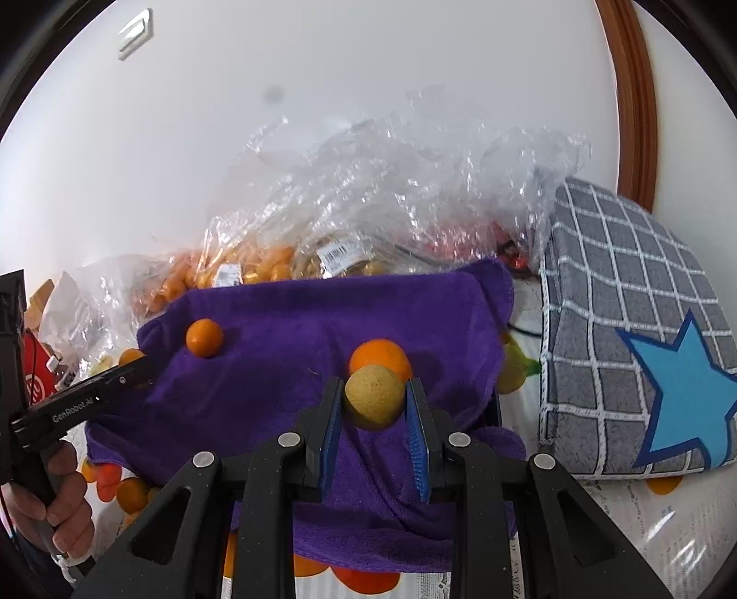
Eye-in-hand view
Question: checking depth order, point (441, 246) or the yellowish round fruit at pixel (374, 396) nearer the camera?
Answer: yellowish round fruit at pixel (374, 396)

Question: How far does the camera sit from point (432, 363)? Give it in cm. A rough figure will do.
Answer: 21

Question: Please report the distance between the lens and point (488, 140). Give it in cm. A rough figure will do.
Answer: 19

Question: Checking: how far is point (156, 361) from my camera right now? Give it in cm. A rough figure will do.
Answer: 24

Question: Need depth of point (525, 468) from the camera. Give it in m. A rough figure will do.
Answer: 0.07

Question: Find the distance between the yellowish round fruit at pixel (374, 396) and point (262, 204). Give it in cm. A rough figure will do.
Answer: 34

